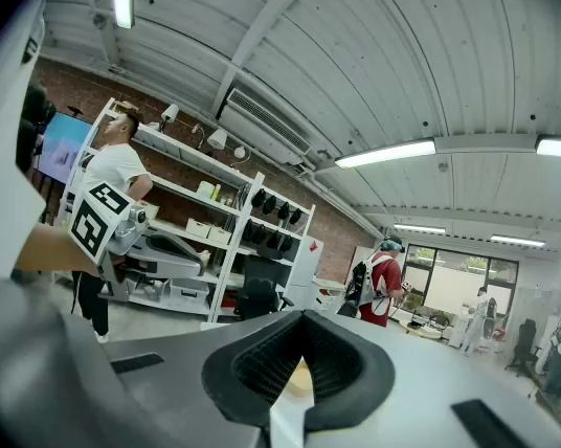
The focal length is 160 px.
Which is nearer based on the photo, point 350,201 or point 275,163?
point 275,163

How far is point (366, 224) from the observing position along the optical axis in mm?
4187

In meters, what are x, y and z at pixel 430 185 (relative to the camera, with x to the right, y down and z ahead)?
(2.614, -0.734, 2.041)

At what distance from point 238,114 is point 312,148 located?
53.63 inches

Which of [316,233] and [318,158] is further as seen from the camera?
[316,233]

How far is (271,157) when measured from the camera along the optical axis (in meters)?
2.862

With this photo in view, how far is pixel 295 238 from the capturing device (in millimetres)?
2517

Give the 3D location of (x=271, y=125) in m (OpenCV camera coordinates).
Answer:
(-0.155, -1.410, 2.093)

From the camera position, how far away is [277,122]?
2.061m

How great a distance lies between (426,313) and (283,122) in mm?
6234

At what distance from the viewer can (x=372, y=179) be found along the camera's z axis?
2.808 m

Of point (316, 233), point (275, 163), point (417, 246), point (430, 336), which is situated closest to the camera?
point (430, 336)

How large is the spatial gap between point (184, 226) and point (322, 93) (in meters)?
2.585

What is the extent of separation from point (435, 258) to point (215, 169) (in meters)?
6.425

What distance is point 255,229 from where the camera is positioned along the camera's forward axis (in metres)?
2.140

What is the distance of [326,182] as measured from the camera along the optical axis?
149.00 inches

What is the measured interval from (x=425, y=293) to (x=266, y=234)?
545.0 cm

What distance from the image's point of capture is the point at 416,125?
128.4cm

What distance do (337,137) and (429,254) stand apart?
503.6 centimetres

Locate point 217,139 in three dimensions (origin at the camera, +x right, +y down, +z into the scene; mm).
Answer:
(-800, -1041, 1825)

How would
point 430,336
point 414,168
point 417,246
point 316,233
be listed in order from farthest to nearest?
point 417,246 > point 316,233 > point 414,168 > point 430,336

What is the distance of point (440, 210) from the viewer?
243.7 cm

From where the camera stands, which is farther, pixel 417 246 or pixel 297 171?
pixel 417 246
